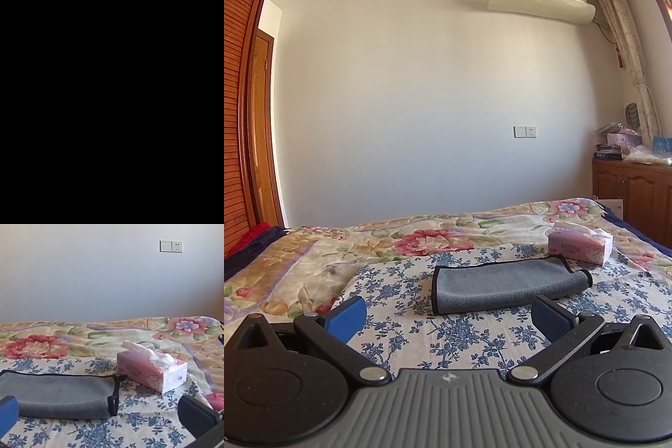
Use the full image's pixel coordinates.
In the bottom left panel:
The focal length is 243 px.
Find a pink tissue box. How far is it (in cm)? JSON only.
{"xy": [151, 371], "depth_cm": 51.5}
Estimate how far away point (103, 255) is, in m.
1.719
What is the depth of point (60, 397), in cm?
48.7
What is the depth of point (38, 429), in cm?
39.2
